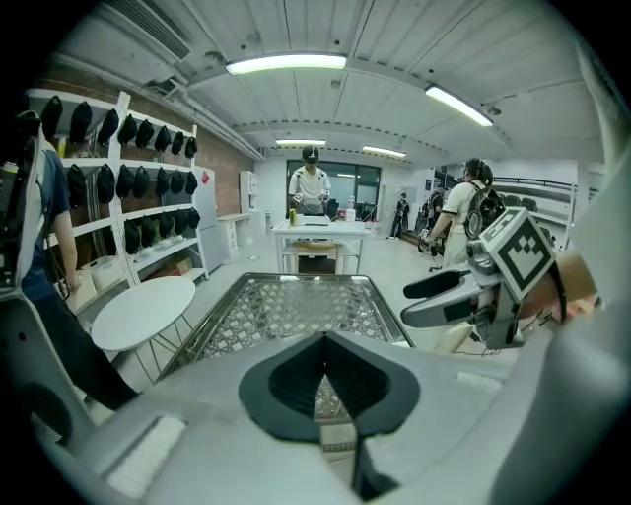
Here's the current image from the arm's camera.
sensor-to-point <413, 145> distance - 2.93 metres
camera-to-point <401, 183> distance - 4.69 metres
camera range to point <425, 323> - 0.15 metres
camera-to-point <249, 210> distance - 4.00 metres
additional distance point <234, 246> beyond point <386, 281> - 0.72 metres
